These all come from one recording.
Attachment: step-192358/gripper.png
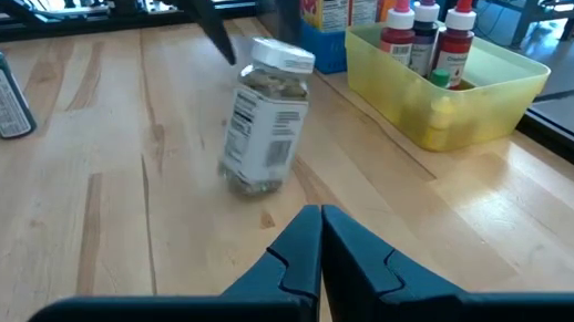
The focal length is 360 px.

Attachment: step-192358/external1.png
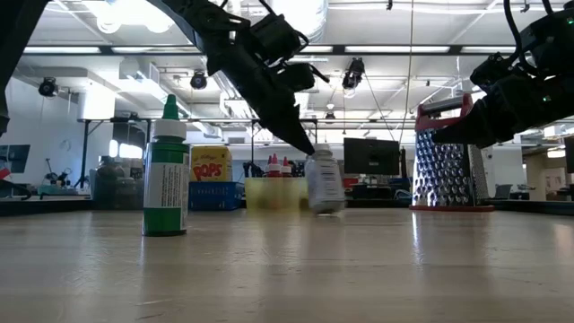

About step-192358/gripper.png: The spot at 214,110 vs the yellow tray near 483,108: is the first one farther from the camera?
yes
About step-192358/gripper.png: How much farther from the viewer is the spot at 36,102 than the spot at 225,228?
about 6.2 in
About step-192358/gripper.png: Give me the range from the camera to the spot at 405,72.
about 12.8 in
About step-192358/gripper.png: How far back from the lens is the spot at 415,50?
about 15.4 in
